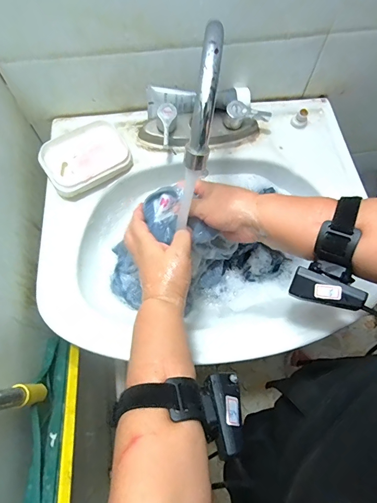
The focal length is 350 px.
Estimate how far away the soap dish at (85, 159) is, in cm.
50.5
